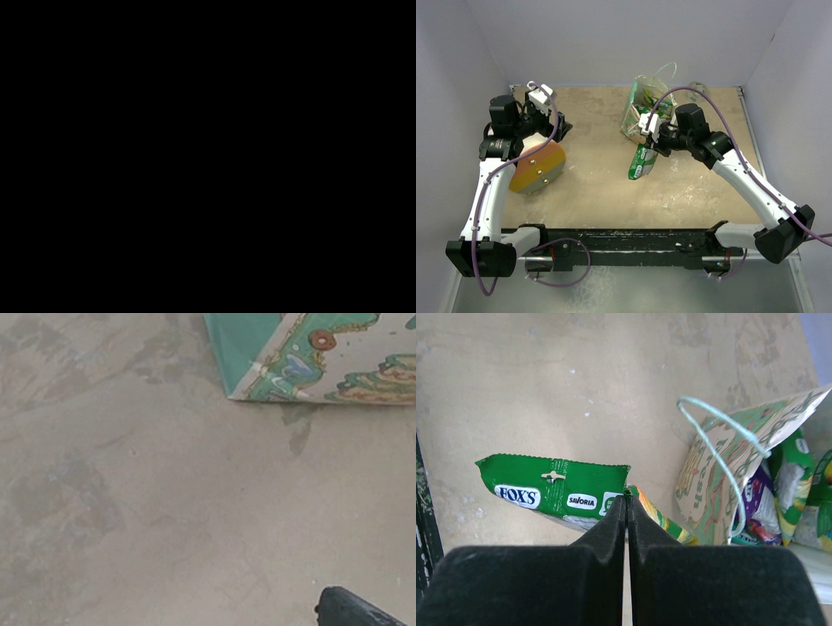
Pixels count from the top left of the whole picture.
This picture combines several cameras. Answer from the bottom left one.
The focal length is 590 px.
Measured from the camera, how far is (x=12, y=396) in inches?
20.13

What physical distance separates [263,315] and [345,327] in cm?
6.5

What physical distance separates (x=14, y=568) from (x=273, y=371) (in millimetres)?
250

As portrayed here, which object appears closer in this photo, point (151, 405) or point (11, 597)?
point (11, 597)

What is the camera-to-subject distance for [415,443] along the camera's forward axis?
19.48 inches

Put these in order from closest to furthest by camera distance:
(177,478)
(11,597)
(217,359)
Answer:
(11,597) < (177,478) < (217,359)

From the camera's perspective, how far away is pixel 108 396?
20.15 inches

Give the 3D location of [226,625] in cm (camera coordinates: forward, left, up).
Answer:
(43.1, -1.3, -11.4)

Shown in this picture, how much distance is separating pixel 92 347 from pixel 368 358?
0.246 meters

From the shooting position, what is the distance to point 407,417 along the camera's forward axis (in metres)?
0.504

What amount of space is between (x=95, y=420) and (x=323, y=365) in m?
0.193

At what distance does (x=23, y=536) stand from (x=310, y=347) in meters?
0.258

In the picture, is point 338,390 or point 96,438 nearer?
point 338,390

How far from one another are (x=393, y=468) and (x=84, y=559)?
0.256m

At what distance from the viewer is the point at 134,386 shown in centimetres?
51.6

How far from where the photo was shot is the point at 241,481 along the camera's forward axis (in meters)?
0.479

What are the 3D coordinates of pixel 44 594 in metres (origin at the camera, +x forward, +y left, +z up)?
(0.438, 0.124, -0.094)

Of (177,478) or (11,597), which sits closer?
(11,597)

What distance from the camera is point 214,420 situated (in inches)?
19.77

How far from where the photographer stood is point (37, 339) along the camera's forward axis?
0.537 metres

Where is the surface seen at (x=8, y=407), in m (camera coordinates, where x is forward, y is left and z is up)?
(0.507, 0.173, 0.054)

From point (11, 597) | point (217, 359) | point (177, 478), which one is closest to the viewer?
point (11, 597)

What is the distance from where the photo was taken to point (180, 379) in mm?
519
